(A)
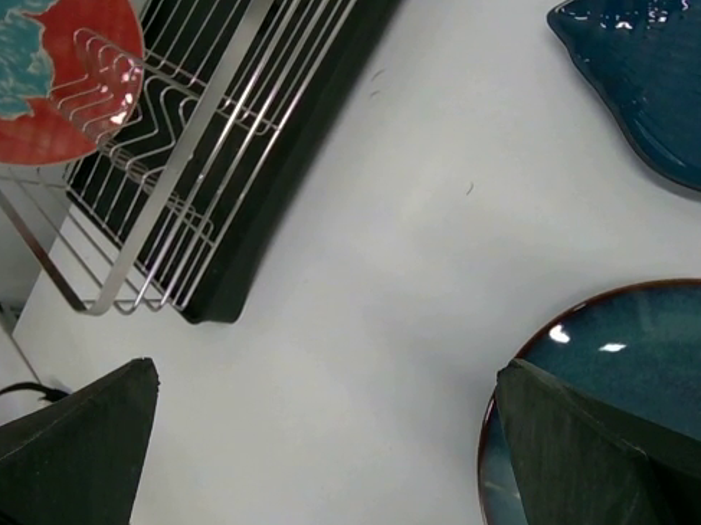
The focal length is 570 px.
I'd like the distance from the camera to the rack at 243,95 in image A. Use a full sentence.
The estimated depth of the rack at 243,95 in image A from the camera is 45.3 cm.
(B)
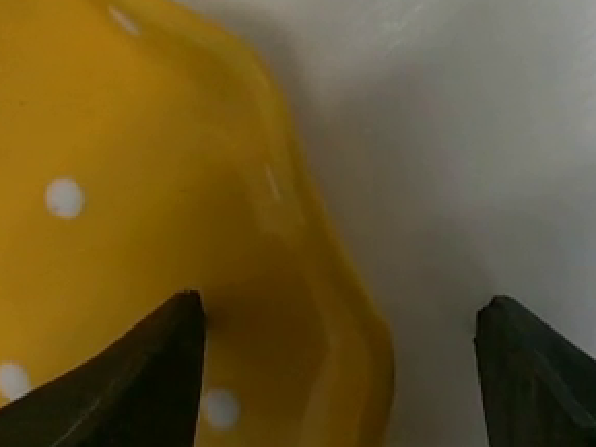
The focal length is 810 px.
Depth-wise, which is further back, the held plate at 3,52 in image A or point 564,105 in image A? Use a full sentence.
Of the held plate at 3,52 in image A and point 564,105 in image A, the camera is farther from the held plate at 3,52 in image A.
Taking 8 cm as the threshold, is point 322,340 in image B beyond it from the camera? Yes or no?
Yes.
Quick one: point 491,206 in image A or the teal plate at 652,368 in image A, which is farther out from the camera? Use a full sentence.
Of the teal plate at 652,368 in image A and point 491,206 in image A, the one with the larger depth is point 491,206 in image A.
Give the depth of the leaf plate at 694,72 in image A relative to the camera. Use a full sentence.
Measured from the camera, the leaf plate at 694,72 in image A is 32.9 cm away.
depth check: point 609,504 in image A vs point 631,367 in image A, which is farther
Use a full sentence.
For point 609,504 in image A versus point 631,367 in image A, the deeper object is point 631,367 in image A.
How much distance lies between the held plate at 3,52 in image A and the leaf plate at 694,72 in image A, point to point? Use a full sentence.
The straight-line distance between the held plate at 3,52 in image A and the leaf plate at 694,72 in image A is 55.7 cm.
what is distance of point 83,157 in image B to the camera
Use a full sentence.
In camera coordinates, point 83,157 in image B has a depth of 15.3 cm.
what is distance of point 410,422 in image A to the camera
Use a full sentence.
In camera coordinates, point 410,422 in image A has a depth of 39.5 cm.
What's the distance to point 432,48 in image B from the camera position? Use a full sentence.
The camera's distance to point 432,48 in image B comes out to 13.9 cm.
